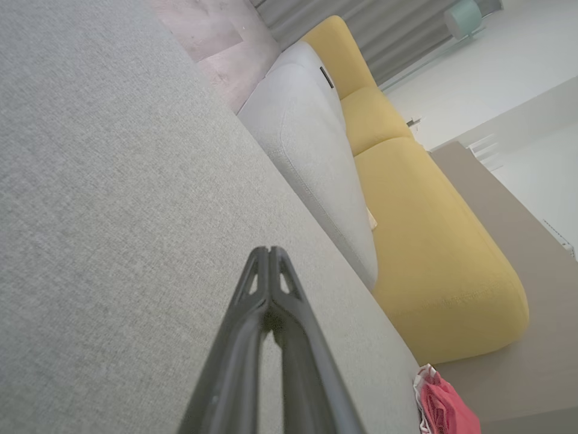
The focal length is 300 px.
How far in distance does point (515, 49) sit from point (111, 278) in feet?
10.161

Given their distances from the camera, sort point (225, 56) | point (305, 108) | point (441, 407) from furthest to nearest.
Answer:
1. point (225, 56)
2. point (305, 108)
3. point (441, 407)

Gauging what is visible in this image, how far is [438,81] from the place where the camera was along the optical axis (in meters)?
2.680

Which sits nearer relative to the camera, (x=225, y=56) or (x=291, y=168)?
(x=291, y=168)

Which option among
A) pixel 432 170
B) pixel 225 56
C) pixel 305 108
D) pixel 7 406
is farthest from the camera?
pixel 225 56

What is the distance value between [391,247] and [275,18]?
3205 mm

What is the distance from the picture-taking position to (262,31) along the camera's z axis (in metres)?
2.911

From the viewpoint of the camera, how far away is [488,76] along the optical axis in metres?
2.238

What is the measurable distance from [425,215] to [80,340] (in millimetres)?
1117

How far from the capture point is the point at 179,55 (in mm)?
348

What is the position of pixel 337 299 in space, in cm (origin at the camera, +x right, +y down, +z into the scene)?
(6.2, 10.7, 38.0)

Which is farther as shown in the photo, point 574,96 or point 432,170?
point 574,96

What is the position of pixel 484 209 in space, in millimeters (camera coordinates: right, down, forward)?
(862, -32, 1348)

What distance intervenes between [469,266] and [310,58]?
165.0cm

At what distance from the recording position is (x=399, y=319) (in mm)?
864

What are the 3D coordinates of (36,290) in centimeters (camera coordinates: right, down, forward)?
(-11.1, 3.2, 11.7)

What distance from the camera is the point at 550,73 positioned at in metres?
1.819

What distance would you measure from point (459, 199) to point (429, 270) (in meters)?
0.394

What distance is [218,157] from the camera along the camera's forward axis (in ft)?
0.956

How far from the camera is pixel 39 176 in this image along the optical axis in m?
0.137

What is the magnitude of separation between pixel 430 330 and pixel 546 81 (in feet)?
5.982

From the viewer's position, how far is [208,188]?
0.826 ft

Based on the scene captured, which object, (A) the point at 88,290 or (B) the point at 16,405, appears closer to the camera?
(B) the point at 16,405
